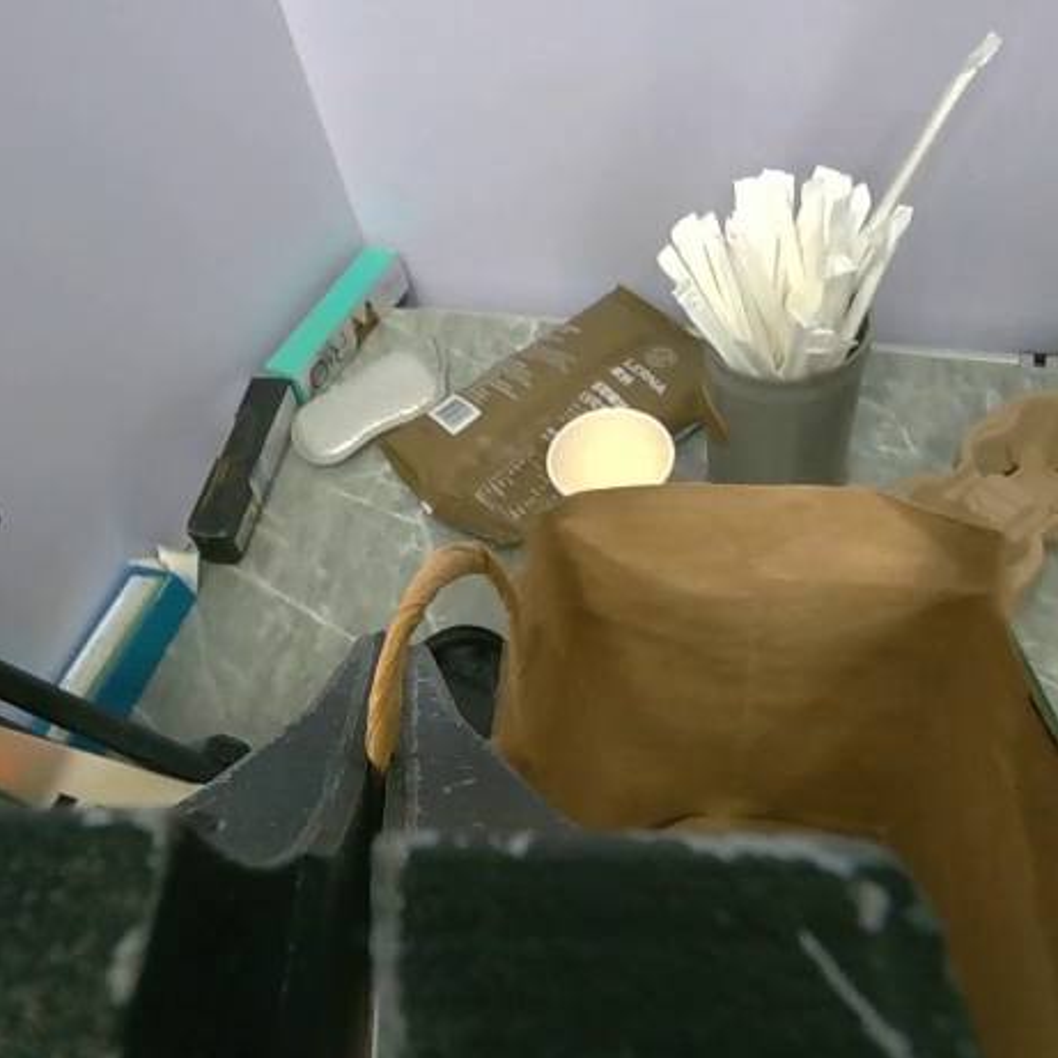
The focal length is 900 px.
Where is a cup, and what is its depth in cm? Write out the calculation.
Position in the image: (611, 453)
Endpoints: (547, 455), (672, 441)
Span in pixels = √((672 - 547)² + (455 - 441)²) = 126 px
Physical span ≈ 8.8 cm
Depth = focal length · physical span / span in pixels = 900 · 8.8 / 126 = 62.9 cm
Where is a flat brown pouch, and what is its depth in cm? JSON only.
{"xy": [496, 437], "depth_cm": 77.4}
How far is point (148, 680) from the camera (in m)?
0.757
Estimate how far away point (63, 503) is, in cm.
70.1
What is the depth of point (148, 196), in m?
0.696
